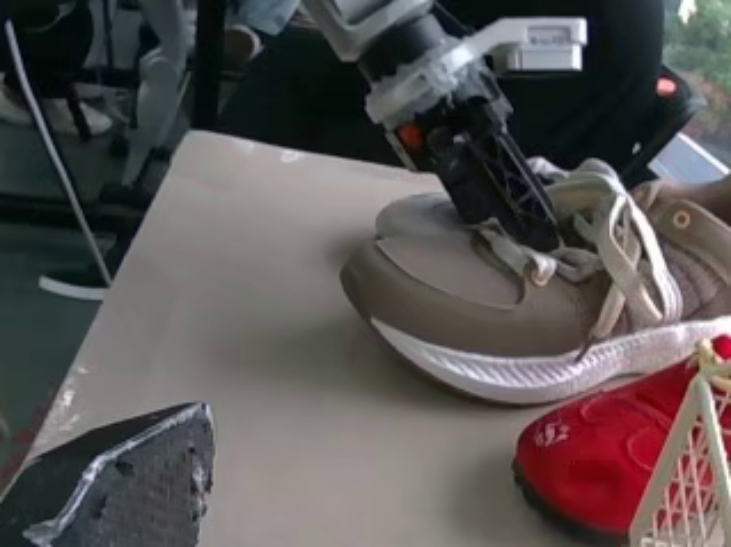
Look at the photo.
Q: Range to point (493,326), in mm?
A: ~406mm
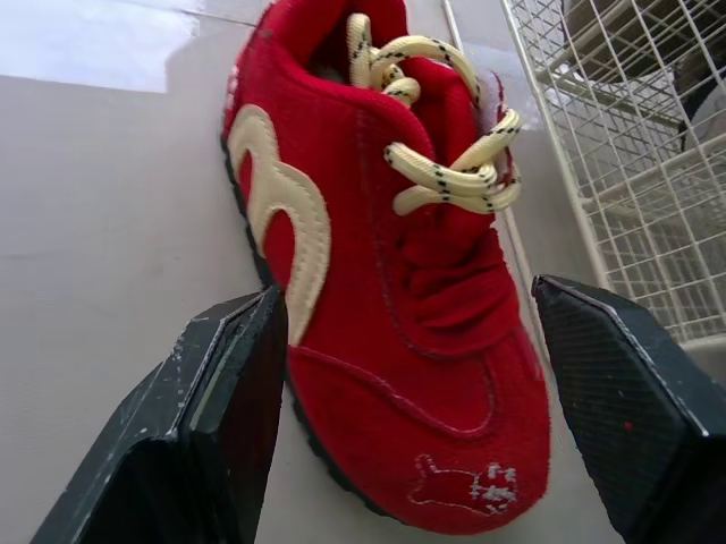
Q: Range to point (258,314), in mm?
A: ~83mm
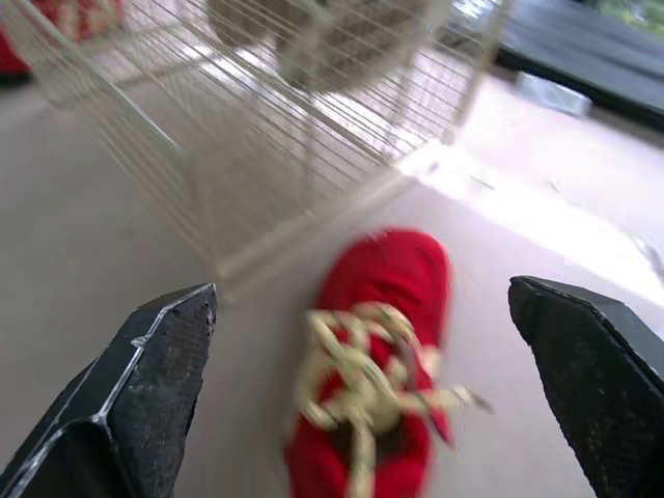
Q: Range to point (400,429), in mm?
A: ~164mm
